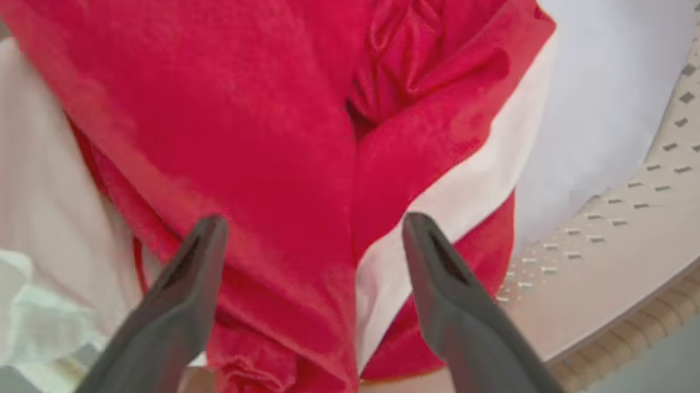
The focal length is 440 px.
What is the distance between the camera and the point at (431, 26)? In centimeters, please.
Roughly 18.7 centimeters.

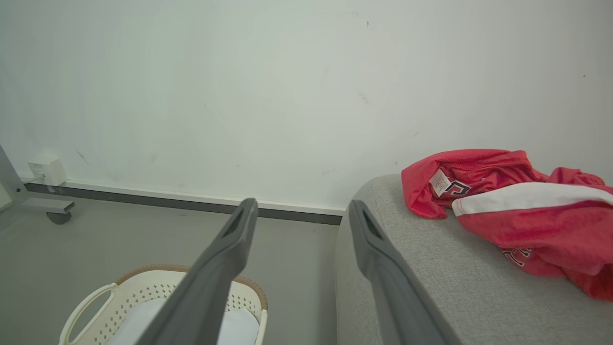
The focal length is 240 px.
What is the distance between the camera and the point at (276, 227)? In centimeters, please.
Roughly 80.9 centimeters.

